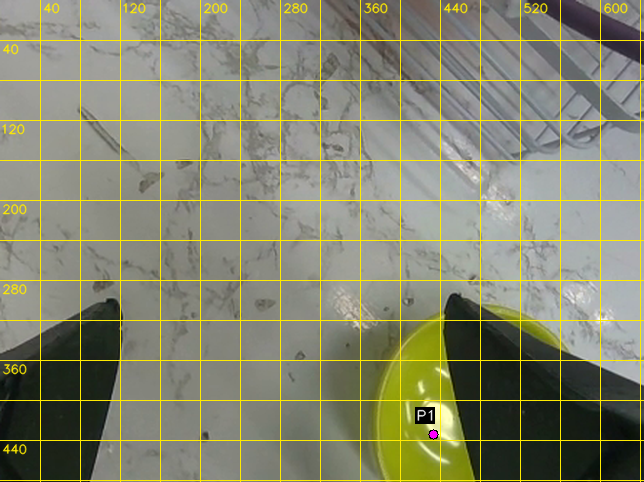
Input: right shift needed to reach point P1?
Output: Yes
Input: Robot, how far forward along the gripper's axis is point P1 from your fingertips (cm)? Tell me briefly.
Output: 2.7 cm.
